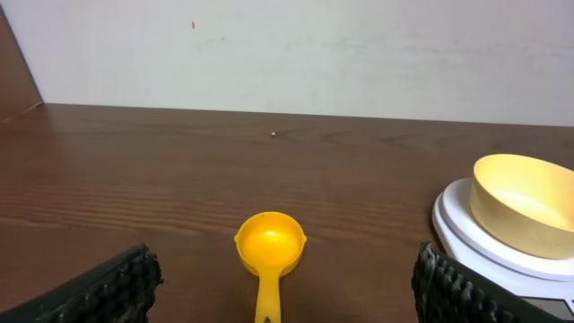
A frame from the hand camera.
Measured at the fingertips, my distance to the pale yellow bowl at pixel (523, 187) is 33.9cm.
In the end effector frame, the vertical misalignment between the approach axis and the white scale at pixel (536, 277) is 13.2cm down.
Aligning the TCP with the white scale requires a shift to the right.
Aligning the TCP with the yellow scoop at pixel (270, 238) requires a shift to the left.
